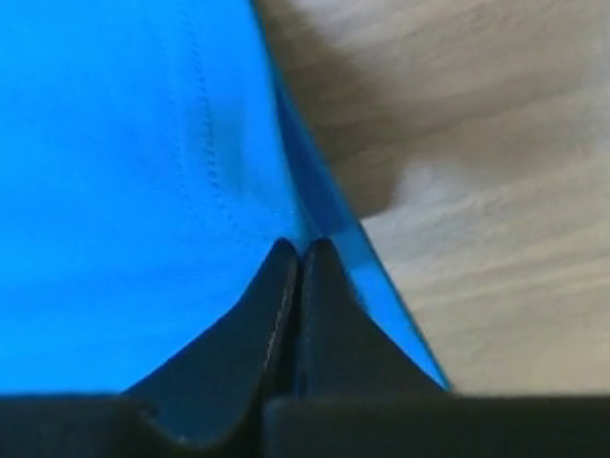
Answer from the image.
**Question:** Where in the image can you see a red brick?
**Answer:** I can't spot any red brick.

**Question:** I want to know how far the cloth @ (240, 179) is from the camera. Answer in a sentence.
**Answer:** The cloth @ (240, 179) sits about 17.4 cm away.

